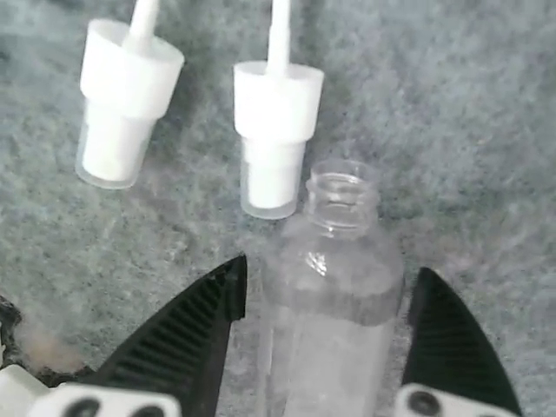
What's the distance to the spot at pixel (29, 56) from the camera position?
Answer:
The spot at pixel (29, 56) sits about 11.8 centimetres away.
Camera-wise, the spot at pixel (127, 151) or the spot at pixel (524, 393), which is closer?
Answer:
Pretty sure it's the spot at pixel (127, 151).
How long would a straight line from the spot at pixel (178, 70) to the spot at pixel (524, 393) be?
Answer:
That's roughly 18.5 centimetres.
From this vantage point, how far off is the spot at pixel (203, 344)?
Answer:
I'd say 9.5 centimetres.
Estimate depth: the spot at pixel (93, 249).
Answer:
I'd estimate 14.8 centimetres.
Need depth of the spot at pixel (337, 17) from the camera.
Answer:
I'd estimate 10.9 centimetres.
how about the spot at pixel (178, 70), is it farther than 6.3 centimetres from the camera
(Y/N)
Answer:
Y
